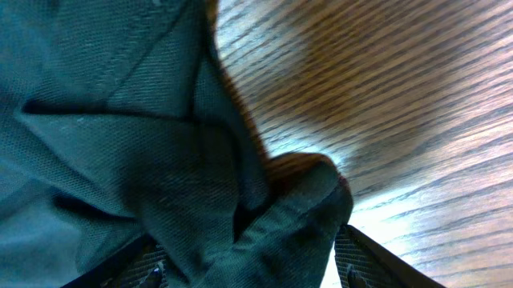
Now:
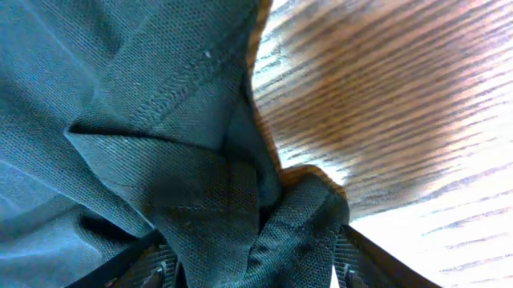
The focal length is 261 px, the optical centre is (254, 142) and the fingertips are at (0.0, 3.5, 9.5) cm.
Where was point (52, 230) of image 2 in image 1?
[29, 213]
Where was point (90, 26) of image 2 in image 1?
out of view
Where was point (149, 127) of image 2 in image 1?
[109, 95]
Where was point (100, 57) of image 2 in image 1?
[44, 15]
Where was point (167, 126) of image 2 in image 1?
[127, 93]
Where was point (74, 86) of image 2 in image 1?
[23, 53]
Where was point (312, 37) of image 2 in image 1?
out of view
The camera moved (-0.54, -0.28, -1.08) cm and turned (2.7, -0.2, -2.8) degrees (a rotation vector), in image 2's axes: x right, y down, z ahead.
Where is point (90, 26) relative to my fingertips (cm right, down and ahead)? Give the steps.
In image 1: out of view, so can't triangulate
Depth by eye ≈ 7.7 cm
Right of the camera = (x - centre x) × depth / focal length = (90 - 254) × 7.7 / 261 = -4.8 cm
Down from the camera = (y - centre y) × depth / focal length = (26 - 142) × 7.7 / 261 = -3.4 cm
Offset = (right, down, depth) - fingertips = (-4.8, -3.4, 7.7) - (0.0, 3.5, 9.5) = (-4.8, -6.9, -1.8) cm
Would the fingertips close on that exact spot? no
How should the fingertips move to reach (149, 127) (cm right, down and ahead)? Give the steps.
In image 1: (109, 95)
Lens distortion: small
Without the rotation = (109, 95) rotated by (-2.7, 0.2, 2.8) degrees = (113, 101)
Parallax in x = 113 - 149 = -36 px
Pixels from centre = 113 - 254 = -141 px
Depth = (focal length × move right - pixels from centre × move ahead) / parallax = (261 × (-0.54) - (-141) × (-1.08)) / (-36) = (-140.94 - 152.28) / (-36) = -293.22 / (-36) = 8.1 cm
Right of the camera = (x - centre x) × depth / focal length = (149 - 254) × 8.1 / 261 = -3.3 cm
Down from the camera = (y - centre y) × depth / focal length = (127 - 142) × 8.1 / 261 = -0.5 cm
Offset = (right, down, depth) - fingertips = (-3.3, -0.5, 8.1) - (0.0, 3.5, 9.5) = (-3.3, -4.0, -1.4) cm
Would the fingertips close on that exact spot? no
